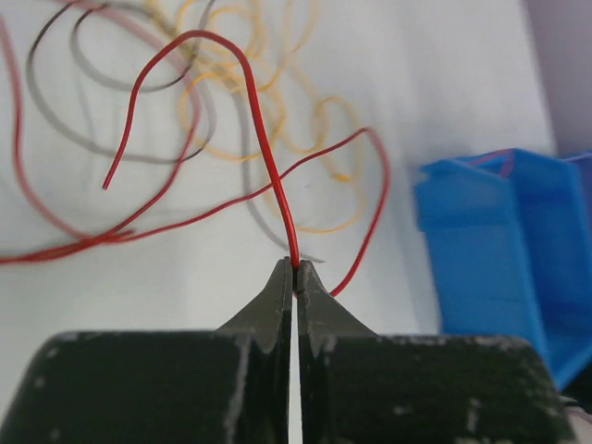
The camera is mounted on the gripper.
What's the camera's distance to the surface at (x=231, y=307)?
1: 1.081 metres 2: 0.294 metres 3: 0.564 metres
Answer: 2
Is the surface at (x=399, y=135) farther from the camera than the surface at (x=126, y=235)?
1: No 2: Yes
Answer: 2
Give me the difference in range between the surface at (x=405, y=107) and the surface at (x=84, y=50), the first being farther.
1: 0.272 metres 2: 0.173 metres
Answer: 2
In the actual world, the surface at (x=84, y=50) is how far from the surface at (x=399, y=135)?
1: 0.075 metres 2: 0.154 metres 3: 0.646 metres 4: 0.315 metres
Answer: 4
